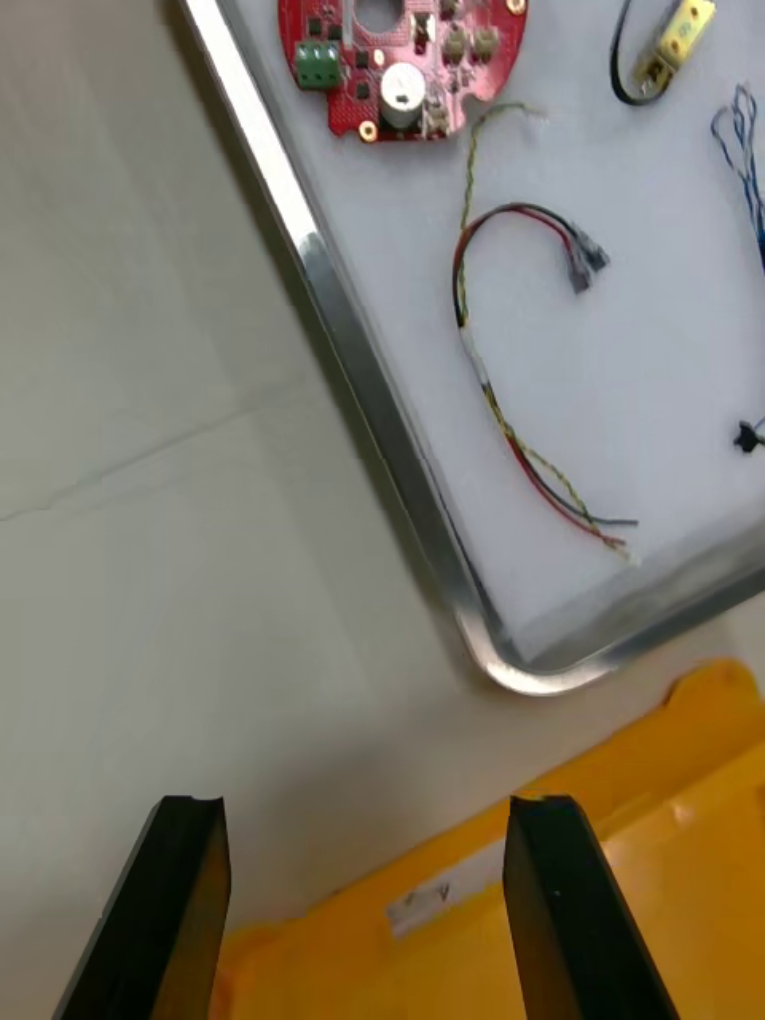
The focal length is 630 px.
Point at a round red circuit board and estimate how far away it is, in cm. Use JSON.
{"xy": [407, 64], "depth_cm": 22.5}
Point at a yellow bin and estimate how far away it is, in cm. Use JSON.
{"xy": [671, 797], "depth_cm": 25.3}
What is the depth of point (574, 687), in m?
0.28
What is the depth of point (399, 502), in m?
0.27
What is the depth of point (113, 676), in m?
0.25
